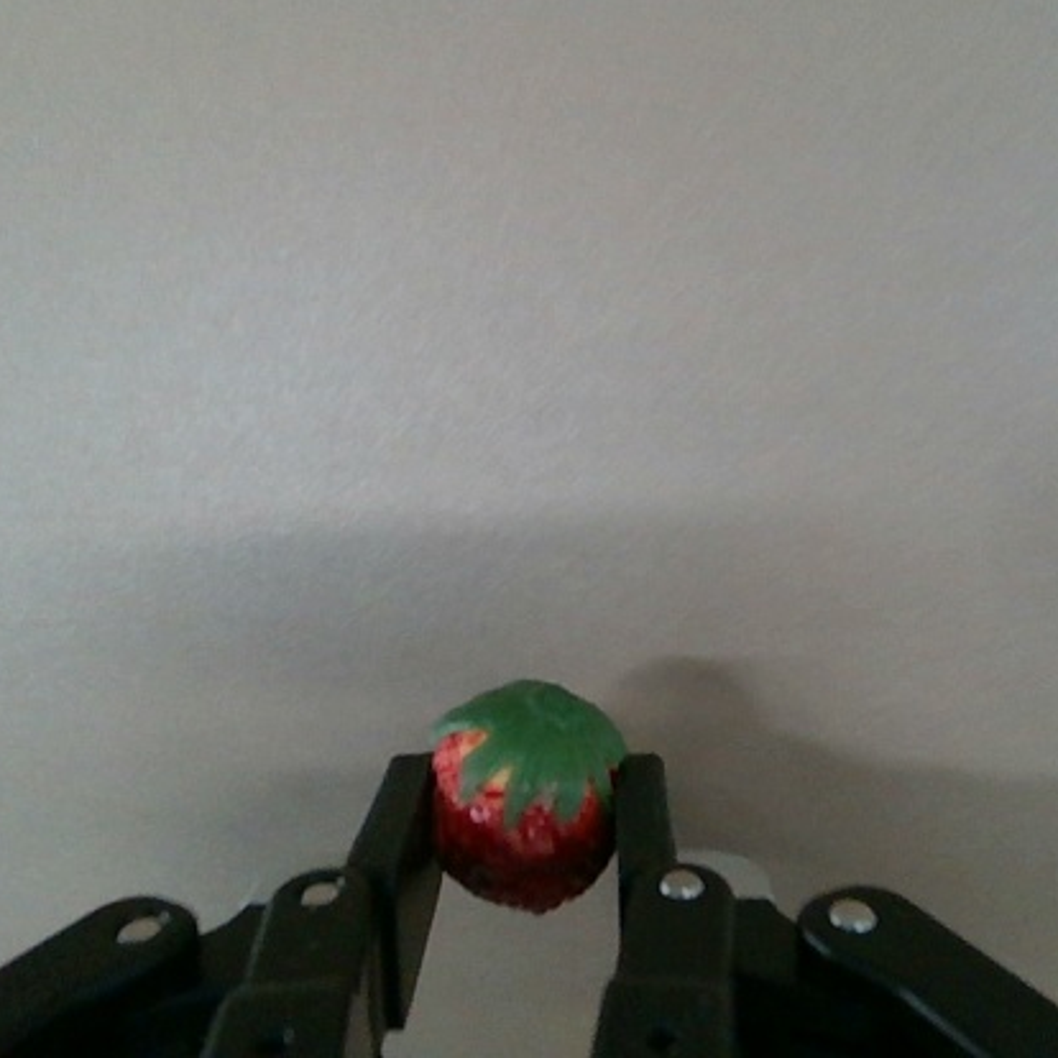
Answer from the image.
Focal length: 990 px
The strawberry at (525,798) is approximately 0.026 m in width.
